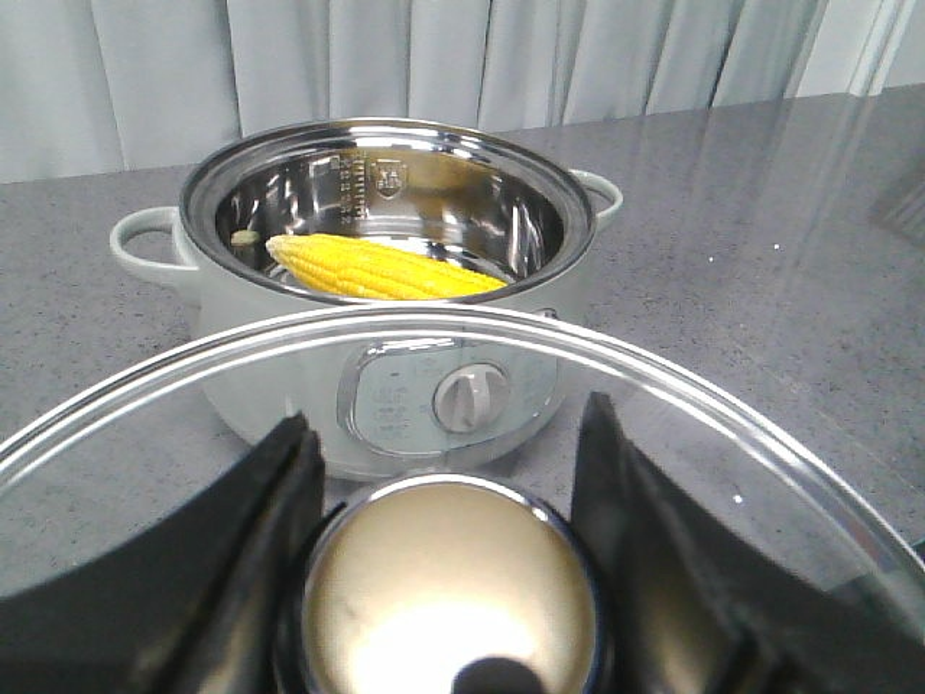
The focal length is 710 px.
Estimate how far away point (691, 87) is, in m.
1.003
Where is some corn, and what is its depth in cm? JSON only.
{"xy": [364, 268], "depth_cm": 42.8}
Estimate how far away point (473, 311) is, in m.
0.210
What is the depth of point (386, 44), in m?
0.769
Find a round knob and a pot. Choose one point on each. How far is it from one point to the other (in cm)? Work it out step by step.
Round knob: at (470, 398), depth ≈ 34.7 cm
Pot: at (460, 195), depth ≈ 50.9 cm
Difference in the image plane ≈ 12.7 cm
Depth difference = 50.9 - 34.7 = 16.2 cm
Total distance = √(difference in the image plane² + depth difference²) = √(12.7² + 16.2²) = 20.6 cm
